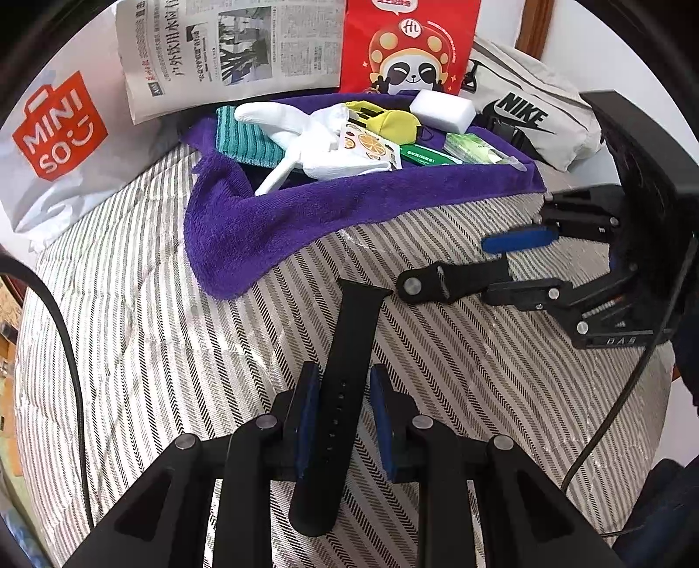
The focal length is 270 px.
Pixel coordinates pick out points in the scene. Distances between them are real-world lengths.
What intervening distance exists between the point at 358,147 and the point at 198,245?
146 millimetres

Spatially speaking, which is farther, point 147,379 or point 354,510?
point 147,379

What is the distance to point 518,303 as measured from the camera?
0.14 metres

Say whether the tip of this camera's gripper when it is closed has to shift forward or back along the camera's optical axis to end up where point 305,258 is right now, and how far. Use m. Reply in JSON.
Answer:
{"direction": "forward", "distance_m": 0.033}

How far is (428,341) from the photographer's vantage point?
142mm

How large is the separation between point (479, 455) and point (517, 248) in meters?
0.15

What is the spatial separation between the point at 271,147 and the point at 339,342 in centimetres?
15.2

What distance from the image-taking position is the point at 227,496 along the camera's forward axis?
4.7 cm

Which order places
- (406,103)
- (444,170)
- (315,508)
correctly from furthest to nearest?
(406,103) > (444,170) > (315,508)

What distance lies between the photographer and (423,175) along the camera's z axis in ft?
0.56

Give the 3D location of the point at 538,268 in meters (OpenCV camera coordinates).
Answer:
(0.165, -0.030, 0.185)

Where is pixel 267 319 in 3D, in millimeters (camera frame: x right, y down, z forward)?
(-42, 8, 141)

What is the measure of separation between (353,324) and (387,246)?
0.06 metres

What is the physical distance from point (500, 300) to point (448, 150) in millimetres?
207

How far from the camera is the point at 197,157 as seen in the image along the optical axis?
0.23 meters

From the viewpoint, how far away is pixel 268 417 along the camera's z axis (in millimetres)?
80

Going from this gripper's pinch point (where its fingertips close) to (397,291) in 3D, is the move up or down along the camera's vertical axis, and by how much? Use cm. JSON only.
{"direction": "up", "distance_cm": 4.2}

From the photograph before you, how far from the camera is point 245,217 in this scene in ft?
0.43

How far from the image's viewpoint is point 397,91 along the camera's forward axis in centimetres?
29.8

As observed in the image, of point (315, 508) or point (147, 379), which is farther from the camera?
point (147, 379)

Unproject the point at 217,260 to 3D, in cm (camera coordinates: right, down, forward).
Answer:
(-7.0, -2.4, 13.5)

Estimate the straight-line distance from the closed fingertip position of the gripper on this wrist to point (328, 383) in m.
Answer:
0.01

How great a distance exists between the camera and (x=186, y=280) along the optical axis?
149 mm

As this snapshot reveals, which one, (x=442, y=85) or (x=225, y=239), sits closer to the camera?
(x=225, y=239)

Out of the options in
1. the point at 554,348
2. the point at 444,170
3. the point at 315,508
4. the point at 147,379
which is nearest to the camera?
the point at 315,508

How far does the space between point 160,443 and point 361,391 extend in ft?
0.35

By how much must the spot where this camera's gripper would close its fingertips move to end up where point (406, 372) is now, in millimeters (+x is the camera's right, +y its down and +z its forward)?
(31, 0, 1)
